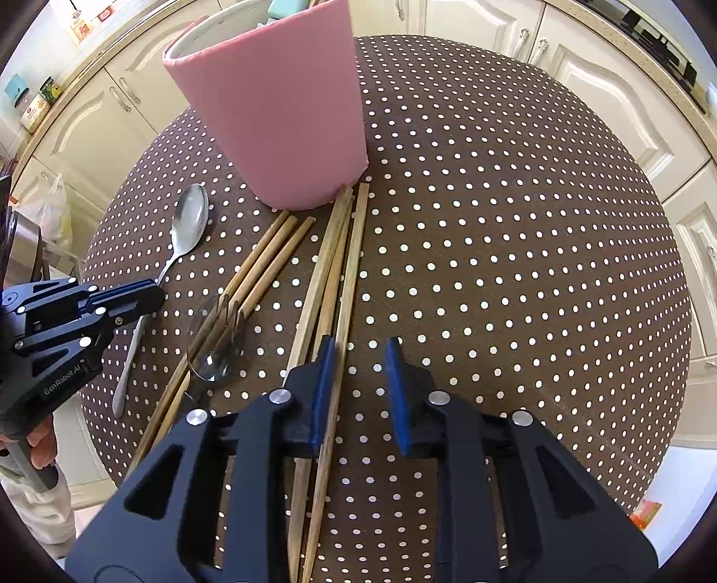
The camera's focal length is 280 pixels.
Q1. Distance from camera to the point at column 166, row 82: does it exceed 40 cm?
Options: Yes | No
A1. Yes

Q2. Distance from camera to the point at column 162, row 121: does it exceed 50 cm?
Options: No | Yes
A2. Yes

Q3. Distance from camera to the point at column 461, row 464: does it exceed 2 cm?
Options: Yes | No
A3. Yes

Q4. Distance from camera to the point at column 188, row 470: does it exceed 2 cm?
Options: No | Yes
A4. Yes

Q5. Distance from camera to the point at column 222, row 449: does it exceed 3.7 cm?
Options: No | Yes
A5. Yes

